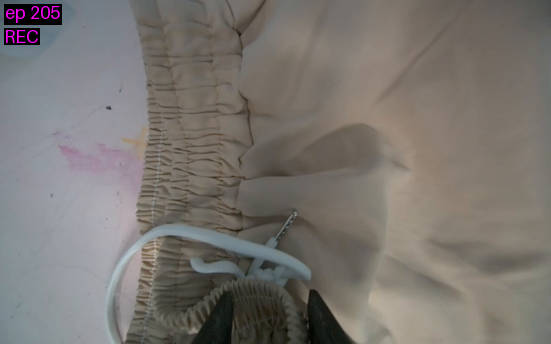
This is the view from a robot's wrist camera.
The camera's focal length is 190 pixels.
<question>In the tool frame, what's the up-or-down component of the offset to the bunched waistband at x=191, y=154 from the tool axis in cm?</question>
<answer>5.4 cm up</answer>
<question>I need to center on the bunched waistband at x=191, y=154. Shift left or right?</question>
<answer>left</answer>
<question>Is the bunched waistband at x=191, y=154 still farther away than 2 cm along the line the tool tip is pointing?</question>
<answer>yes</answer>
